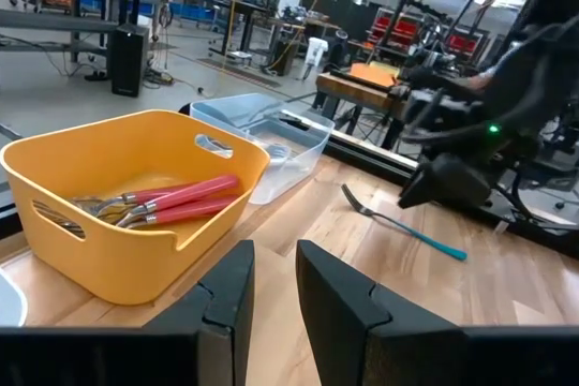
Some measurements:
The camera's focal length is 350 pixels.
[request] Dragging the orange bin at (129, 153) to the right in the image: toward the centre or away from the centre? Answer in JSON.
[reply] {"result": "toward the centre"}
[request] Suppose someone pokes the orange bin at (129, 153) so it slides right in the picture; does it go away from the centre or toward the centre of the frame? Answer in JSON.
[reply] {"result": "toward the centre"}
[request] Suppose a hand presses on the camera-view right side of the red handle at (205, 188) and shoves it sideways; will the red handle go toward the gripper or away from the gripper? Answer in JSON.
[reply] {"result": "away from the gripper"}
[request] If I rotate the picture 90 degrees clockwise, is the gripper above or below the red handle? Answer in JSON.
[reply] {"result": "below"}
